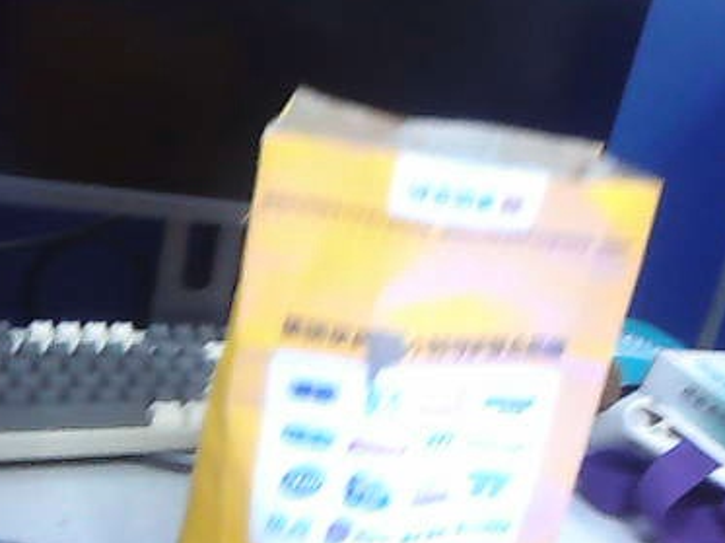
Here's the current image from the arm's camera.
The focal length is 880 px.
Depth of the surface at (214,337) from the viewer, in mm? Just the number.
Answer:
699
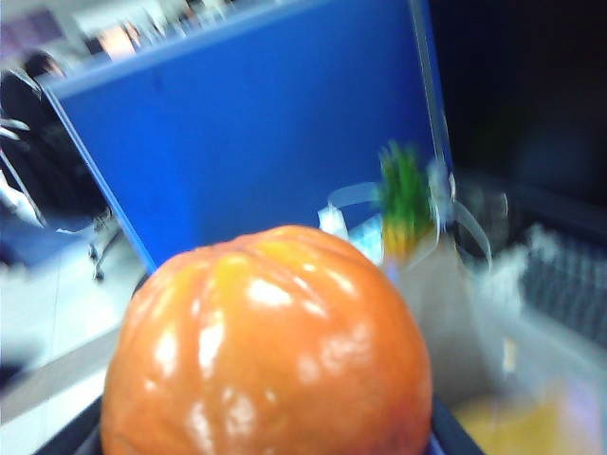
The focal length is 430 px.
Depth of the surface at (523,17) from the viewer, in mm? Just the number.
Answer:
410
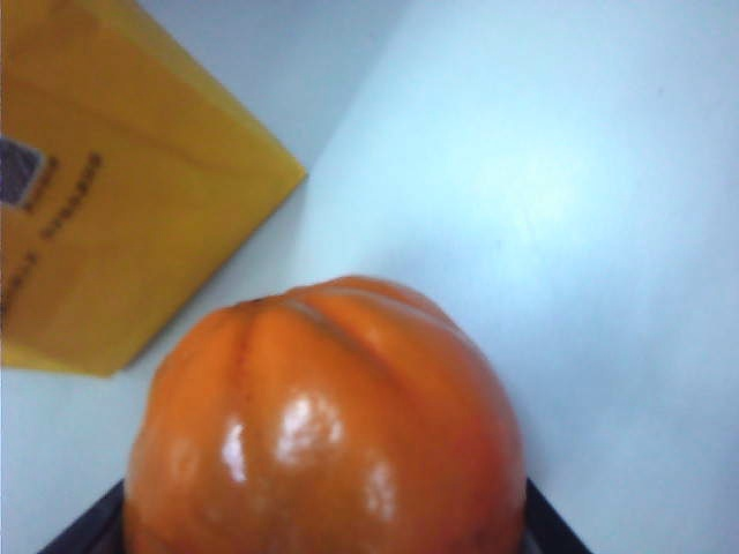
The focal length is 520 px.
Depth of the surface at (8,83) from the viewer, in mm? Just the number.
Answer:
100
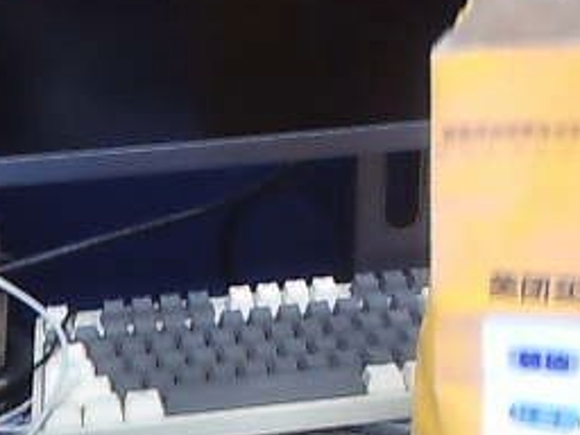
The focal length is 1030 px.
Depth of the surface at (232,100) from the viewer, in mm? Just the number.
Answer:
573
